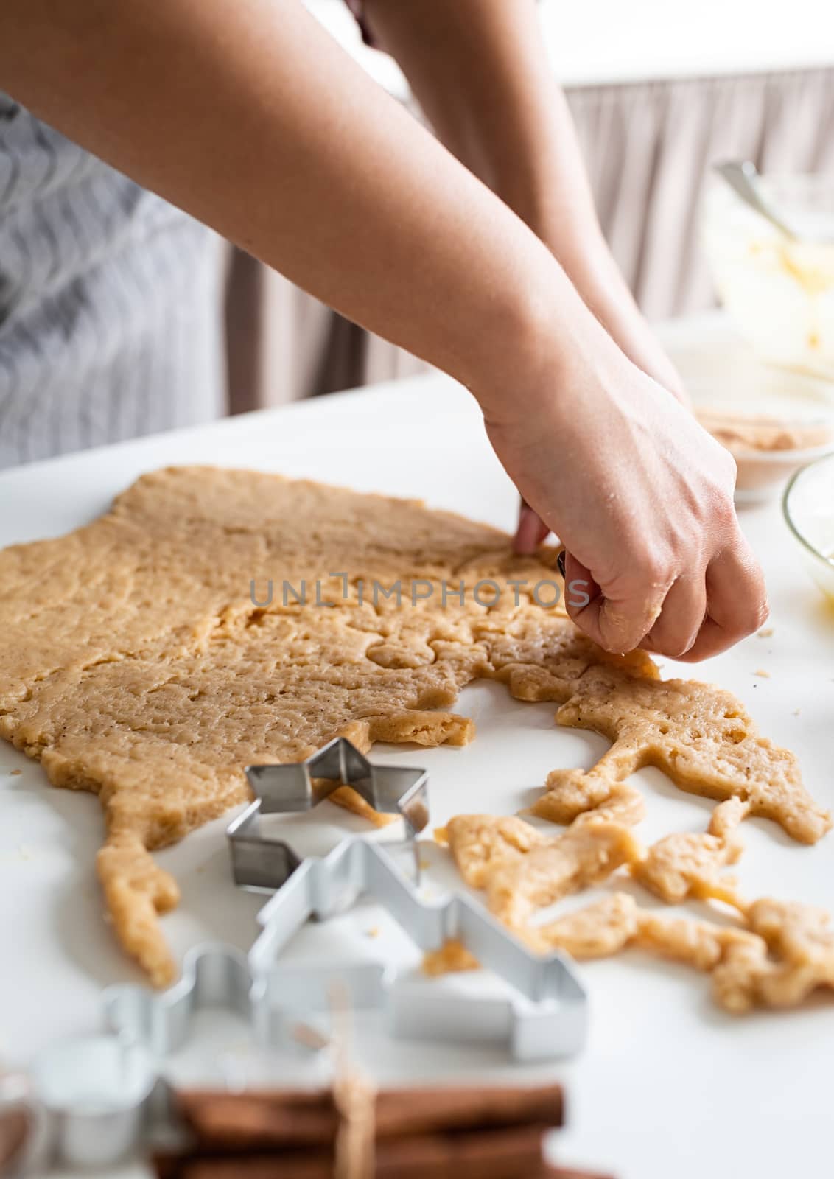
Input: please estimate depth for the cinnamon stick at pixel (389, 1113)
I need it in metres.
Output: 0.337
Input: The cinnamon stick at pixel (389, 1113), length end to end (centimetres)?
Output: 7.5
